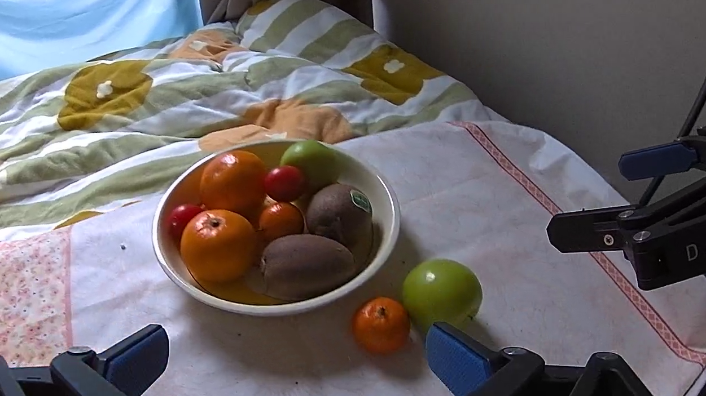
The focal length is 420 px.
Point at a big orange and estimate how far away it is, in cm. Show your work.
Location: (234, 176)
Edge pixels: (201, 175), (263, 186)
Apparent size = √((263 - 201)² + (186 - 175)²) = 63 px
Physical size ≈ 5.3 cm
Distance = focal length · physical size / apparent size = 420 · 5.3 / 63 = 35.3 cm
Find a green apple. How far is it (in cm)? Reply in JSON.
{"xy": [441, 290], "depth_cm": 26.1}
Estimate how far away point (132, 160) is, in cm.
72.8
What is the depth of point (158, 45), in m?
1.173
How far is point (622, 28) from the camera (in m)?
0.571
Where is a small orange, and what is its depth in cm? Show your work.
Location: (381, 323)
Edge pixels: (354, 335), (408, 317)
Apparent size = √((408 - 354)² + (335 - 317)²) = 57 px
Physical size ≈ 3.8 cm
Distance = focal length · physical size / apparent size = 420 · 3.8 / 57 = 28.0 cm
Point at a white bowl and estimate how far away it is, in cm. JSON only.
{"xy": [356, 173], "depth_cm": 37.7}
